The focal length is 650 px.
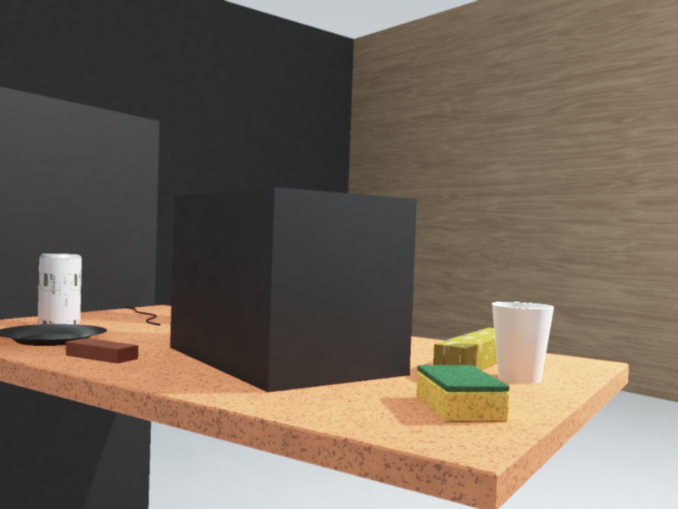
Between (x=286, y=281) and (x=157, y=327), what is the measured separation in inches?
20.13

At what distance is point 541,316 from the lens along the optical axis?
78.3 cm

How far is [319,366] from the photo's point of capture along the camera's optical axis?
739 millimetres

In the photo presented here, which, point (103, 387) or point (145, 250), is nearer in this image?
point (103, 387)

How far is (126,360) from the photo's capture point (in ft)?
2.75

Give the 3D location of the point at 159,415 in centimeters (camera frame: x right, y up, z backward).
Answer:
(-18.5, -16.6, -67.6)

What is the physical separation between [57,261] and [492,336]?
712 millimetres

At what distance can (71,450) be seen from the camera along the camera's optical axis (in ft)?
4.42

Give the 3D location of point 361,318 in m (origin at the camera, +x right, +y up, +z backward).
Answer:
(0.026, -0.075, -0.769)

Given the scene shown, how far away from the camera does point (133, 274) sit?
1.46m

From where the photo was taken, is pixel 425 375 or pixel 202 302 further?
pixel 202 302

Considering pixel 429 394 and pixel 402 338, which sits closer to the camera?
pixel 429 394

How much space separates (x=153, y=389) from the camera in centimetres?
69.8

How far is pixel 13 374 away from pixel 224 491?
1.41 meters

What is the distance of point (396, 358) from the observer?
802 mm

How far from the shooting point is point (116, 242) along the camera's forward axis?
4.654ft

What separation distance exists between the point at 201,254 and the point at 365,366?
0.26m
